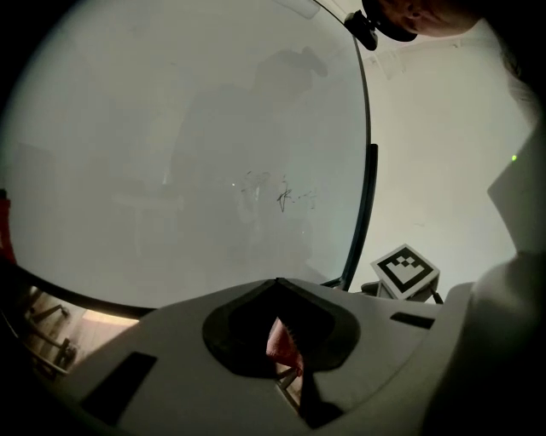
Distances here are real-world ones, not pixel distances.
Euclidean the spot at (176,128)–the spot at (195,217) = 9 cm
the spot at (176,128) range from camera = 9 cm
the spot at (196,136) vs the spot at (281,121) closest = The spot at (196,136)
